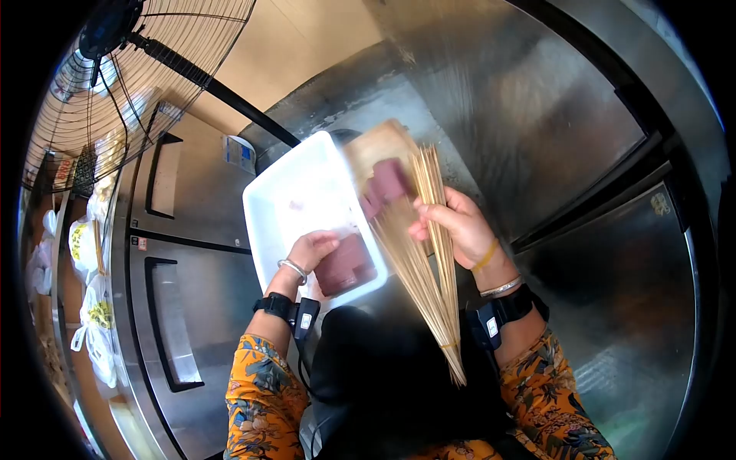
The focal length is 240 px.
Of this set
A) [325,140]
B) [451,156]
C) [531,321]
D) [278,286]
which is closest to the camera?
[531,321]

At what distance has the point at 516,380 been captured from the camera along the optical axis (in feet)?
0.763

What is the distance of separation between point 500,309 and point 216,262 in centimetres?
73.1

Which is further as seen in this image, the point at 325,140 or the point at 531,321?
the point at 325,140

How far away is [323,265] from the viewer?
480 millimetres

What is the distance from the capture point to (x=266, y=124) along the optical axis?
57.7cm

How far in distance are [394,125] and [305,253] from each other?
0.377m

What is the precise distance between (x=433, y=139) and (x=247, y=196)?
27.65 inches

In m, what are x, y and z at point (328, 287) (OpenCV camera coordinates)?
(-0.099, 0.105, 0.462)

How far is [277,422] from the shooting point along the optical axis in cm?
19.8

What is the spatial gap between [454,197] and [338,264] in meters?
0.277

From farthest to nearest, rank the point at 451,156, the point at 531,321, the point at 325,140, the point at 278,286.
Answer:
the point at 451,156
the point at 325,140
the point at 278,286
the point at 531,321

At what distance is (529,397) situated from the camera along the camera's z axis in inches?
7.81

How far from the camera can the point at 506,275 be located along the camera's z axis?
0.811 ft

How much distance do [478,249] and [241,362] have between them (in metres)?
0.339

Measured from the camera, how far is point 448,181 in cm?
86.6

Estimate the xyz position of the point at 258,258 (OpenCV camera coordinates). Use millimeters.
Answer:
(-270, 51, 486)

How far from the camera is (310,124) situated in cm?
104.5

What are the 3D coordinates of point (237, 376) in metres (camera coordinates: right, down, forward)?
(-0.189, 0.190, 0.234)

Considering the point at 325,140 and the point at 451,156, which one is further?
the point at 451,156

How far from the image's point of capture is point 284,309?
0.327m

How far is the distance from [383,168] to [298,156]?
246 millimetres
